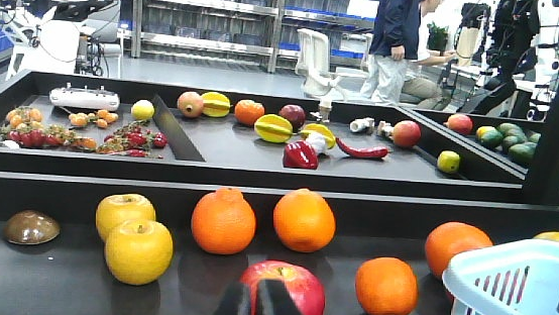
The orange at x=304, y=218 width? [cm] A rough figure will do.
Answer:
9 centimetres.
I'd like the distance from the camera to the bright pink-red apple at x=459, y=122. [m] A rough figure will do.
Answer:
1.62 metres.
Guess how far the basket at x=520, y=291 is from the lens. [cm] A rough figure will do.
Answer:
54 centimetres.
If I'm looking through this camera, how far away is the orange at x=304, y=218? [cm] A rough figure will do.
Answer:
73 centimetres.
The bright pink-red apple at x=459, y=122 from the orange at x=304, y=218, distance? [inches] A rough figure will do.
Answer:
43 inches.
